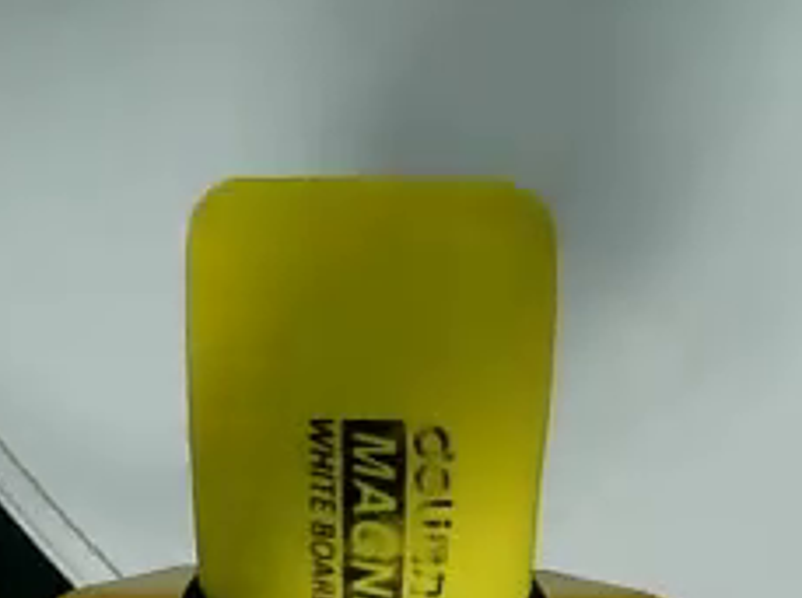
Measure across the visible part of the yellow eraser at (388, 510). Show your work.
Actual size ~ 4.7 cm
Opposite edges: (197, 510), (534, 510)
Size in the image = 534 - 197 = 337 px
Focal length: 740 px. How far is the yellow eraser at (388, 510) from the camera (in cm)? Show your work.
Depth = focal length * actual size / size in the image = 740 * 4.7 / 337 = 10.3 cm
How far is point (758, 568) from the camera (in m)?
0.204
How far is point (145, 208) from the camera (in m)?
0.229
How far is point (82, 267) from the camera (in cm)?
23.1
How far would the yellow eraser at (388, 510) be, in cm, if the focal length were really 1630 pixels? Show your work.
Depth = focal length * actual size / size in the image = 1630 * 4.7 / 337 = 22.7 cm
